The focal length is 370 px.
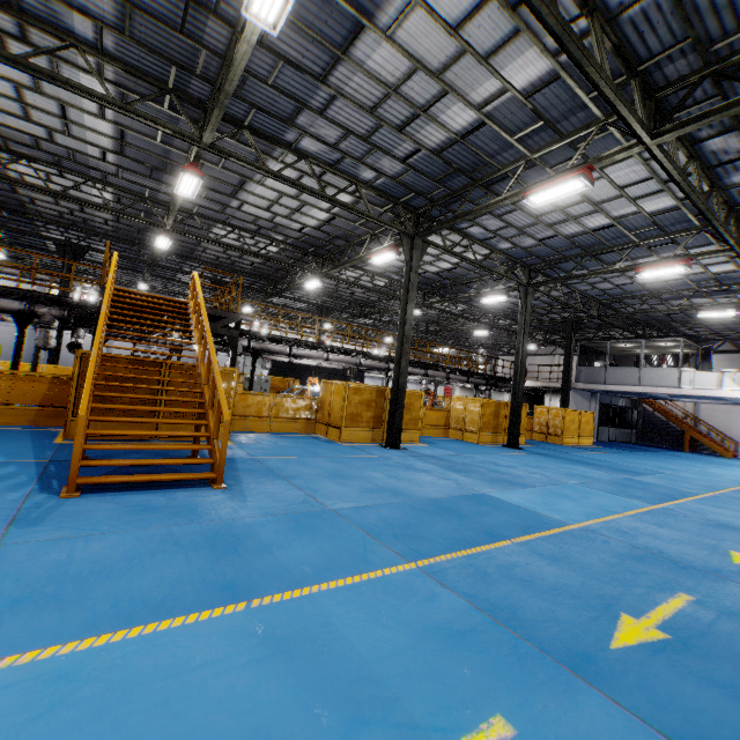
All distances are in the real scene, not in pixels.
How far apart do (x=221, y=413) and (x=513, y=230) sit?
13.5 m

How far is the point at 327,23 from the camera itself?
7359mm

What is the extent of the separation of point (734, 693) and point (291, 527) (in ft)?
15.1

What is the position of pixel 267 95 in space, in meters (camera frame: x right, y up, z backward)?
(-2.60, 6.98, -9.40)

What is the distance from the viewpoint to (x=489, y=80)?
324 inches

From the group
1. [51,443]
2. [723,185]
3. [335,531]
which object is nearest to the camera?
[335,531]

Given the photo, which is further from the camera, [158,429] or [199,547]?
[158,429]

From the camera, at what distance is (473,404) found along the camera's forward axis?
61.9ft

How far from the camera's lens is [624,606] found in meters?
4.07

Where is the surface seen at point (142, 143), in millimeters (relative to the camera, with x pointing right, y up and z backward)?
(-7407, 7369, -12062)

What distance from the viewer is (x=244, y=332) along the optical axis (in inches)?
673

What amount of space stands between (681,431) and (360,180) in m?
34.0

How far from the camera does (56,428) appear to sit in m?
10.4

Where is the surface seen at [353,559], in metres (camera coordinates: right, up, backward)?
(-0.20, -2.29, -4.47)

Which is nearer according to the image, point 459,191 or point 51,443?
point 51,443

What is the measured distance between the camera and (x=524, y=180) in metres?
11.8

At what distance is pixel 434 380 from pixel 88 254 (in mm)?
26579

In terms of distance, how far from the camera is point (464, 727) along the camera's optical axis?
2.34m

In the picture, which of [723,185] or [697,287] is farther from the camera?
[697,287]

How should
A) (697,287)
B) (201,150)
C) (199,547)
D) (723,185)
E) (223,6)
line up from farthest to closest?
(697,287) → (723,185) → (201,150) → (223,6) → (199,547)

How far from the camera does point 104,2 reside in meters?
7.45

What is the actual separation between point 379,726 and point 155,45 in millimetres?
12242

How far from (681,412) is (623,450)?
9881 mm
